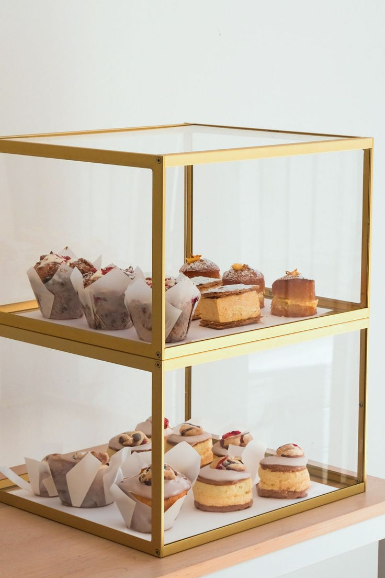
The gold vertical frame bar at (157, 365) — depth?
about 1.53 meters
How far off is the muffin in paper wrapper at (143, 510) from whoever took this picture?
about 1.58 meters
Report the depth value at the pastry with red berry topping at (57, 284).
about 1.66 meters
I want the one farther from the camera, the glazed round cake at (223, 486) or point (126, 54).
point (126, 54)
I'm wondering how far the gold vertical frame bar at (157, 365) is from the pastry with red berry topping at (57, 284).
about 0.20 meters
Say the depth of point (332, 330).
about 1.71 meters
